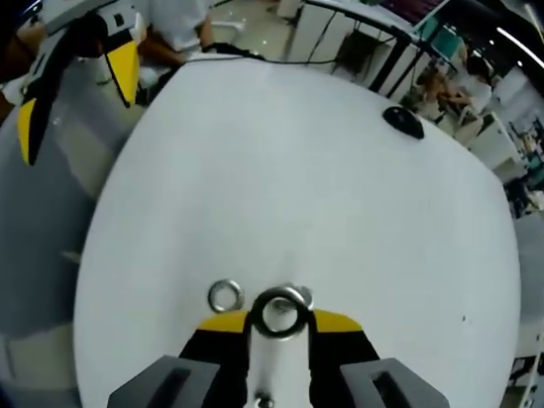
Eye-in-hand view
For the log: distance between the large washer located at (280,313) and the spot at (190,173)? -> 0.185 m.
For the log: distance between the spot at (202,331) and the spot at (397,211)? -> 0.292 m.
For the log: distance between the spot at (359,218) and the spot at (283,196)? -> 0.100 m.
For the log: distance between the spot at (298,210) and the spot at (344,308)? -> 0.123 m.
what depth is the spot at (298,210) at -> 0.238 m.
Is the spot at (359,218) at a shallower depth than the large washer located at (280,313)? -> No.
